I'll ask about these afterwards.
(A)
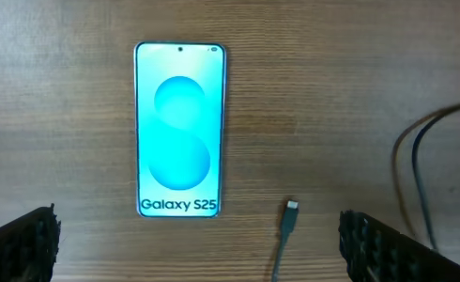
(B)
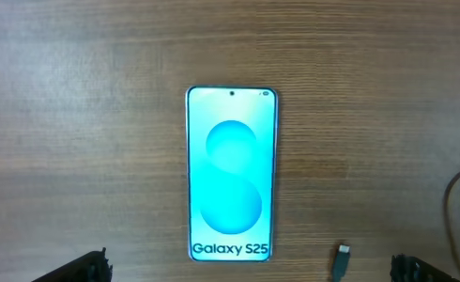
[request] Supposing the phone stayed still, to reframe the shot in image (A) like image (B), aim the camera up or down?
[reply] up
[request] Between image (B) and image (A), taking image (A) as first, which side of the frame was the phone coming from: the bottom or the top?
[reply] the top
